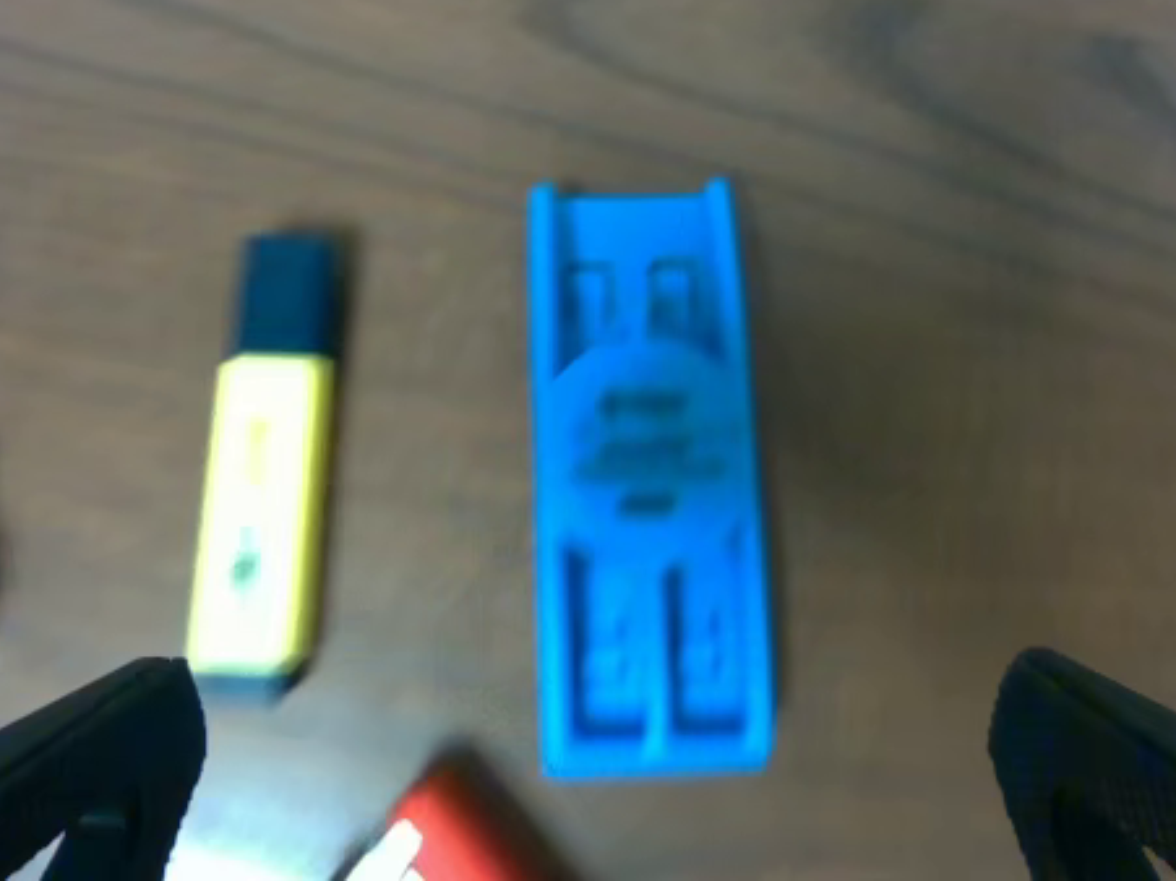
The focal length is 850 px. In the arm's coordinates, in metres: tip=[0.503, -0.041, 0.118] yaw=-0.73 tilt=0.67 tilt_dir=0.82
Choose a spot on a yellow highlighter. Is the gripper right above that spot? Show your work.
Yellow highlighter: pixel (272, 407)
Spot straight below the gripper: (579, 663)
Error right in the image ~ -0.079 m
Error up in the image ~ 0.061 m
Image right, in the arm's axes = (cos(yaw), sin(yaw)) = (cos(-0.73), sin(-0.73)) = (0.745, -0.667)
Image up, in the arm's axes = (-sin(yaw), cos(yaw)) = (0.667, 0.745)
Move = error right * image right + error up * image up = -0.079 * (0.745, -0.667) + 0.061 * (0.667, 0.745) = (-0.018, 0.098) m
Goal = tip + move = (0.503, -0.041) + (-0.018, 0.098) = (0.485, 0.057) m
Distance to move = sqrt((-0.018)**2 + 0.098**2) = 0.100 m
Lined up (within 0.02 m)? 0.100 >= 0.02, so no
